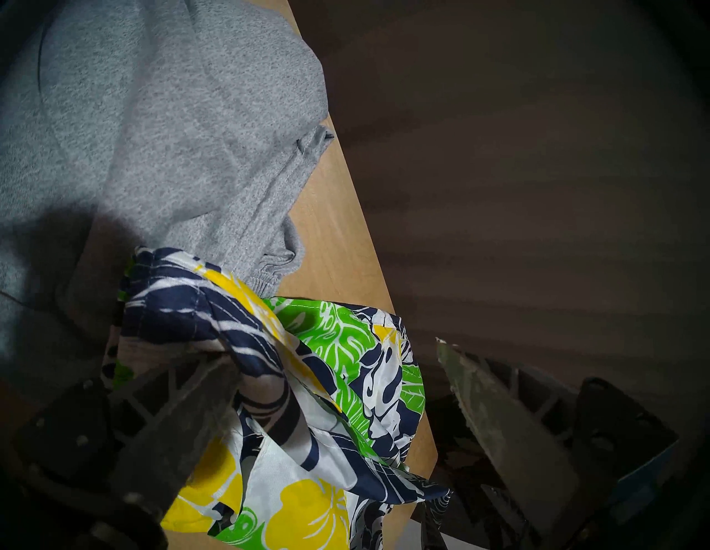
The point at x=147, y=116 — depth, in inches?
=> 3.7 inches
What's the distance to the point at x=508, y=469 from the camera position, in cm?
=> 6.6 centimetres
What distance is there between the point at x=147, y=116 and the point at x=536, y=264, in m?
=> 0.877 metres
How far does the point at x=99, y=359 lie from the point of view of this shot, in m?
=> 0.096 metres
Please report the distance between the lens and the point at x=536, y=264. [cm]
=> 72.0 centimetres
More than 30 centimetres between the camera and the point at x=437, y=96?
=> Yes
